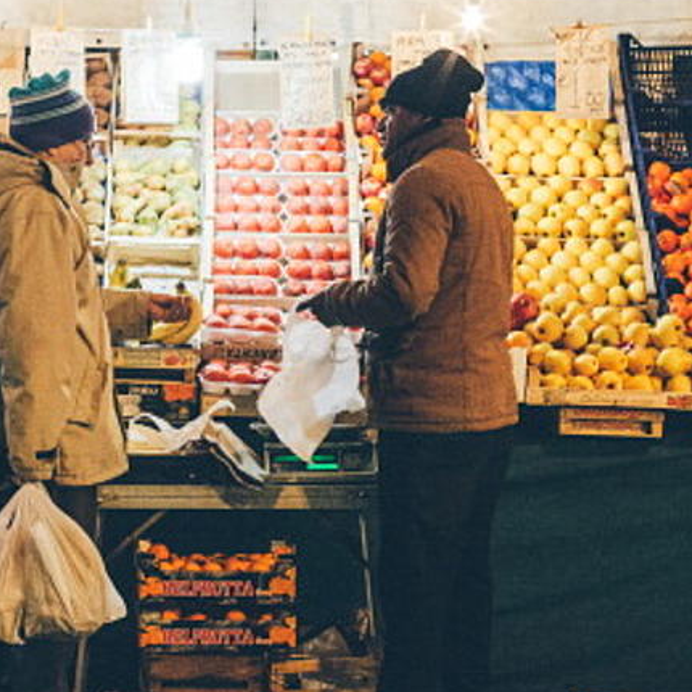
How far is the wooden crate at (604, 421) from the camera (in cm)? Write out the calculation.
Edge pixels: (556, 421), (665, 425)
Physical size: about 39.2 cm
Apparent size = sqrt((665 - 556)^2 + (425 - 421)^2) = 109 px
Focal length: about 1540 px
Distance = focal length * physical size / apparent size = 1540 * 39.2 / 109 = 553.8 cm
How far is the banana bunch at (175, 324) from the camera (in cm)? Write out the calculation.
Edge pixels: (151, 328), (200, 327)
Physical size: about 18.5 cm
Apparent size = sqrt((200 - 151)^2 + (328 - 327)^2) = 49 px
Distance = focal length * physical size / apparent size = 1540 * 18.5 / 49 = 581.4 cm
